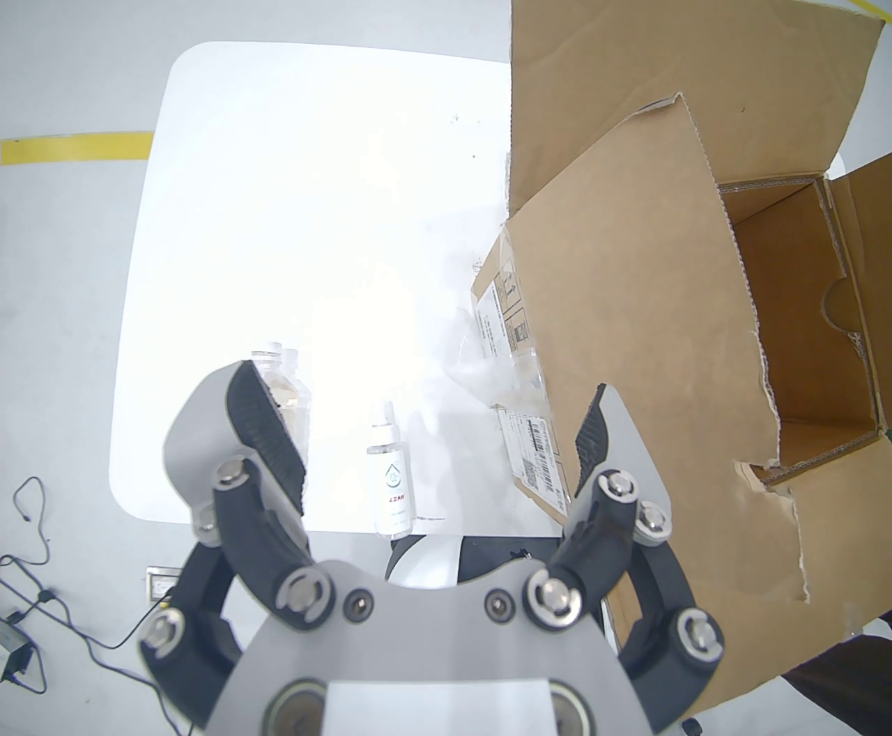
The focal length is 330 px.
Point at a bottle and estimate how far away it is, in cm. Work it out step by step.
Pixel: (388, 468)
Edges: (376, 404), (398, 538)
Apparent size = √((398 - 376)² + (538 - 404)²) = 136 px
Actual size ≈ 13.9 cm
Distance = focal length × actual size / apparent size = 330 × 13.9 / 136 = 33.7 cm
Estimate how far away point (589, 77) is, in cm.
18.3
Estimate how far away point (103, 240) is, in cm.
94.8
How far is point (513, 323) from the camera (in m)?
0.269
